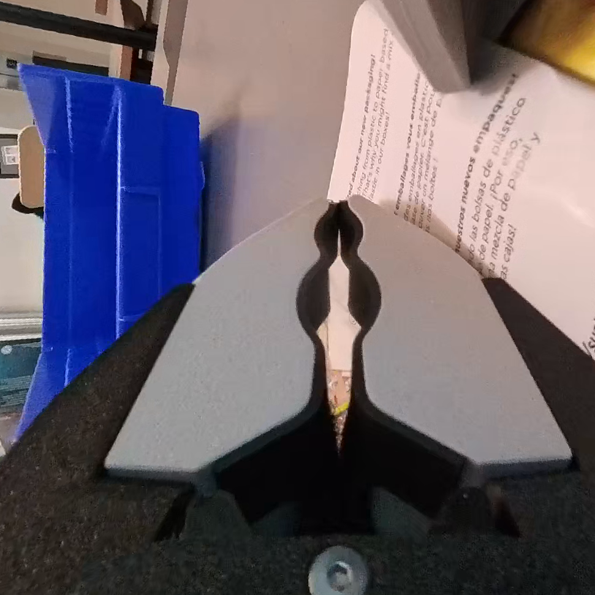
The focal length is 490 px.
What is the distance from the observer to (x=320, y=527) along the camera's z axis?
144mm

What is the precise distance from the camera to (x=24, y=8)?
4.350 feet

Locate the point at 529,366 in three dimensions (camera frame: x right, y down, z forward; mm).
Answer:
(37, 10, 76)

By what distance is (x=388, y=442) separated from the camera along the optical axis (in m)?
0.072

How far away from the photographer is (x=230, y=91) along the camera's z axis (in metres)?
0.297

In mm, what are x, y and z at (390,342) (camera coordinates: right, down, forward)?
(16, 7, 83)

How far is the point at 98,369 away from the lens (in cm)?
8.3

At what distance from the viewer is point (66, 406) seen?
79mm

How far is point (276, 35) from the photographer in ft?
0.736

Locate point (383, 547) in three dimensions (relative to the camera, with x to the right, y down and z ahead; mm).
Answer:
(10, 26, 55)

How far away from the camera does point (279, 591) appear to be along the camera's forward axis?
2.10 inches

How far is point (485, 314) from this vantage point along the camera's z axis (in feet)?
0.281
